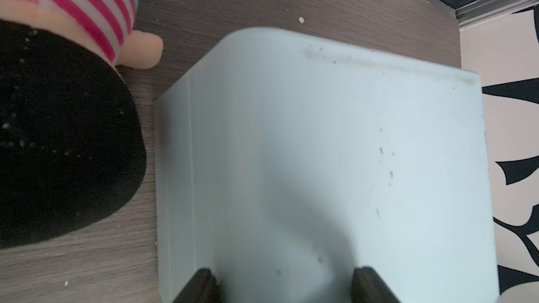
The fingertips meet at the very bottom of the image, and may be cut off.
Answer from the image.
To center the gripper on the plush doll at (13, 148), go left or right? left
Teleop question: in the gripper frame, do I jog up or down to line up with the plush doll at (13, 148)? up
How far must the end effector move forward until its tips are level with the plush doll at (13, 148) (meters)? about 0.024 m
